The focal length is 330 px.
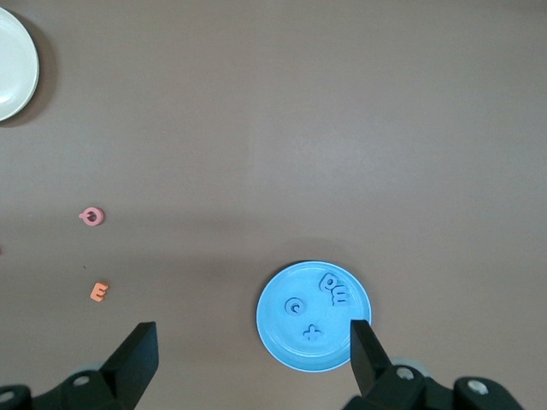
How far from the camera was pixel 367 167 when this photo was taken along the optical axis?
572 mm

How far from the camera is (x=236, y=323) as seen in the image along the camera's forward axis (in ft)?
1.95

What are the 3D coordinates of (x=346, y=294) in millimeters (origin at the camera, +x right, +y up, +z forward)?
(125, -155, 583)

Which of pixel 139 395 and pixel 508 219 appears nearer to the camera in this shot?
pixel 139 395

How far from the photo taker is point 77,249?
589mm

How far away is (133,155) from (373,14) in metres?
0.48

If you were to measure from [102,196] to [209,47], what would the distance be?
12.57 inches

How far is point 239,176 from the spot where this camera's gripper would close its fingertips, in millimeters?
430

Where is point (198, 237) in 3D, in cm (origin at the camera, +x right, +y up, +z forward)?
(-13.6, -5.4, 58.4)

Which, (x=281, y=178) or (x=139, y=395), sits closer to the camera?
(x=139, y=395)

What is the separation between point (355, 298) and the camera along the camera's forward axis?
0.58 m

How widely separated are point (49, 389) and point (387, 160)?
74.5 cm

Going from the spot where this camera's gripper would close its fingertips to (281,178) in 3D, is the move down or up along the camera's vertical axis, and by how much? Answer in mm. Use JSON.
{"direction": "up", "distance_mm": 107}

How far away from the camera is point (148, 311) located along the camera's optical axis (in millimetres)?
595

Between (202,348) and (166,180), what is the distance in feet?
1.02

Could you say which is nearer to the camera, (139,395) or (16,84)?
(139,395)

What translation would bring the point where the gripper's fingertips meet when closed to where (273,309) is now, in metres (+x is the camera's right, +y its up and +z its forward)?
(0.008, -0.123, 0.421)

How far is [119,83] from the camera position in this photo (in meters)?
0.57

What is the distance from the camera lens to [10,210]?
58.6 centimetres

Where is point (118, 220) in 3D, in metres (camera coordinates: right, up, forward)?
(-0.279, -0.026, 0.585)

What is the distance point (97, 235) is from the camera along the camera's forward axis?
1.925ft

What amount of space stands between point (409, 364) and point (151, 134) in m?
0.62

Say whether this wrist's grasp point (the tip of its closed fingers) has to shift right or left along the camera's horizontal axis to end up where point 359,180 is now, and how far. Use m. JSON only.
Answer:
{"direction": "right", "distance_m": 0.156}

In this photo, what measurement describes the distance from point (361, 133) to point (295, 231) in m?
0.20

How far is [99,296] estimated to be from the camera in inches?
23.11
